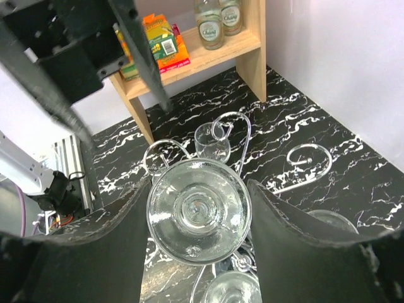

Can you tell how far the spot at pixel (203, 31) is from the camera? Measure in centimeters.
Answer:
The spot at pixel (203, 31) has a depth from the camera of 61.6cm.
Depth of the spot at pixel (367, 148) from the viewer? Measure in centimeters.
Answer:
The camera sees the spot at pixel (367, 148) at a depth of 63.6cm.
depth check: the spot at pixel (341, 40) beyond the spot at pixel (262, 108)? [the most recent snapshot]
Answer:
No.
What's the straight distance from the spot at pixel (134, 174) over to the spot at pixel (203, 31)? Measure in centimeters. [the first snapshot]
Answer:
Straight-line distance, the spot at pixel (134, 174) to the spot at pixel (203, 31): 44.0cm.
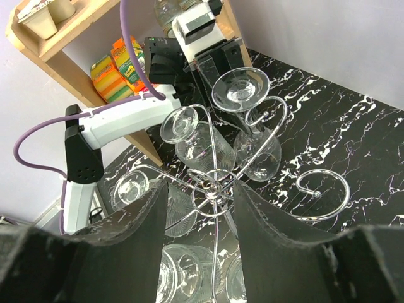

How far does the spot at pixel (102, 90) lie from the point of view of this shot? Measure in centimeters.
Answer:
From the viewpoint of this photo, the spot at pixel (102, 90) is 63.8cm away.
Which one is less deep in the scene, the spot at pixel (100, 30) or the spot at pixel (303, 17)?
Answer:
Of the spot at pixel (100, 30) and the spot at pixel (303, 17), the camera is closer to the spot at pixel (303, 17).
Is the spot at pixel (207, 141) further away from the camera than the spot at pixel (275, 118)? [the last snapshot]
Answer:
No.
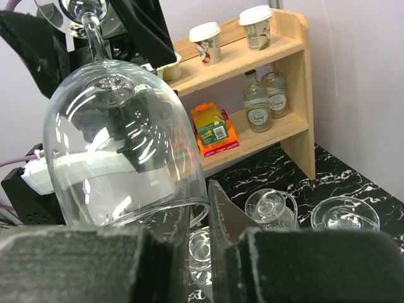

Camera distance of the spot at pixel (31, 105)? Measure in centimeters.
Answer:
In camera coordinates, the spot at pixel (31, 105) has a depth of 68.3cm.
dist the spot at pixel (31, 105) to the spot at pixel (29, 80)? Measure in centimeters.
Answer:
The distance of the spot at pixel (31, 105) from the spot at pixel (29, 80) is about 6.9cm.
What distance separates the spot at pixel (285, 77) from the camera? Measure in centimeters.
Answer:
Measured from the camera, the spot at pixel (285, 77) is 65.4cm away.
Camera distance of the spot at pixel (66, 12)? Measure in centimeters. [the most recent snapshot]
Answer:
The spot at pixel (66, 12) is at a depth of 20.8cm.
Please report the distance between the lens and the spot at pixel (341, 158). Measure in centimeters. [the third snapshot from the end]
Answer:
The estimated depth of the spot at pixel (341, 158) from the camera is 63.6cm.
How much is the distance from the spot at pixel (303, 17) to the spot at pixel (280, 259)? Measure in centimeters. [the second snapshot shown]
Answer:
The segment joining the spot at pixel (303, 17) and the spot at pixel (280, 259) has a length of 64.7cm.
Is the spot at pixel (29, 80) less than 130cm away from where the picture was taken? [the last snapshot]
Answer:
Yes.
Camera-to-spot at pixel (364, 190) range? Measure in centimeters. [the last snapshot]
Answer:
The depth of the spot at pixel (364, 190) is 69.6cm.
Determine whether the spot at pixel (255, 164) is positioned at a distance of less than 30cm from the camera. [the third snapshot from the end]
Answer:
No.
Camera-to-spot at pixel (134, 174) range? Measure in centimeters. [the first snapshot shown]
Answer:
The distance between the lens and the spot at pixel (134, 174) is 74.4cm.
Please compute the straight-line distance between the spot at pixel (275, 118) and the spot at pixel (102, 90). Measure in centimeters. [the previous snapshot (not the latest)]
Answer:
The 3D distance between the spot at pixel (275, 118) and the spot at pixel (102, 90) comes to 46.9cm.
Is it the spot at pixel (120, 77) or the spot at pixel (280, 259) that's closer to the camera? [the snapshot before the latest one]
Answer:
Between the spot at pixel (280, 259) and the spot at pixel (120, 77), the nearer to the camera turns out to be the spot at pixel (280, 259).
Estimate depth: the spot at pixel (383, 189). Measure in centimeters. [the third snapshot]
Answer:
Along the camera's viewing axis, the spot at pixel (383, 189) is 67.9cm out.
